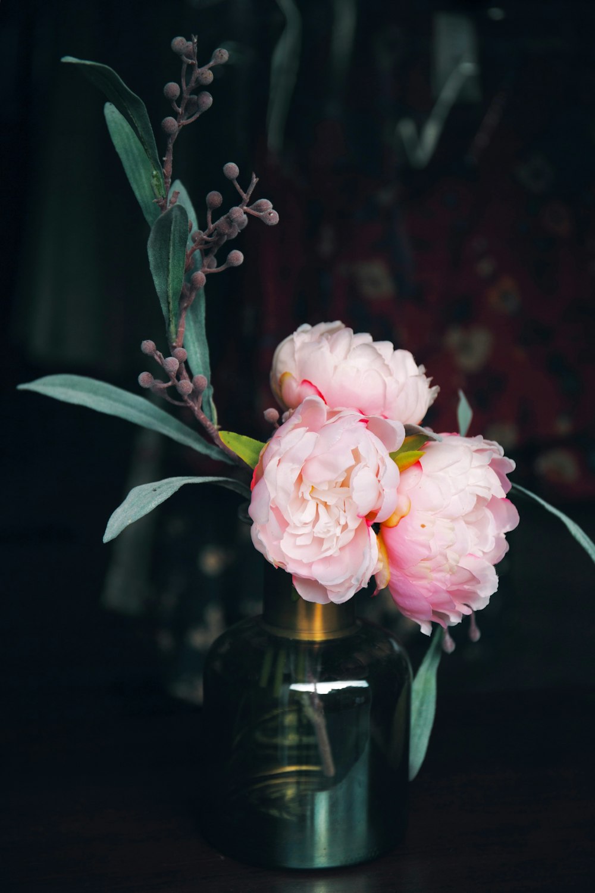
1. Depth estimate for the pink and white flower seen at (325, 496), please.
24.2 inches
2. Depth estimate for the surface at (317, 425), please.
24.8 inches
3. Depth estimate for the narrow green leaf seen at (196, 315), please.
27.1 inches
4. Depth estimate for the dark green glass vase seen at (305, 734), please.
26.1 inches
